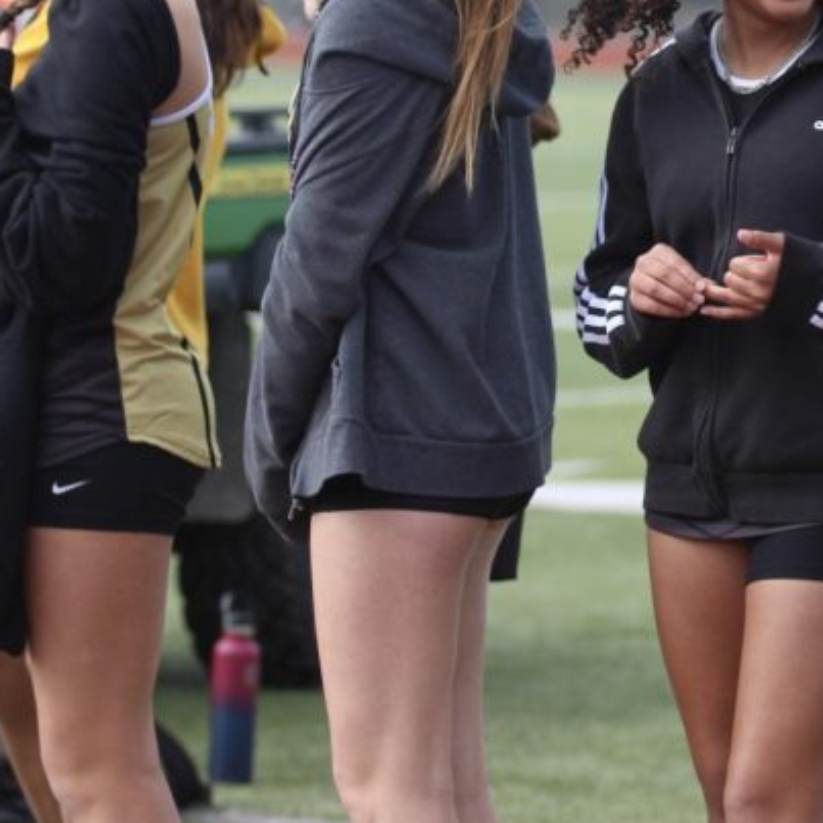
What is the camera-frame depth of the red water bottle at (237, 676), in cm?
1425.8
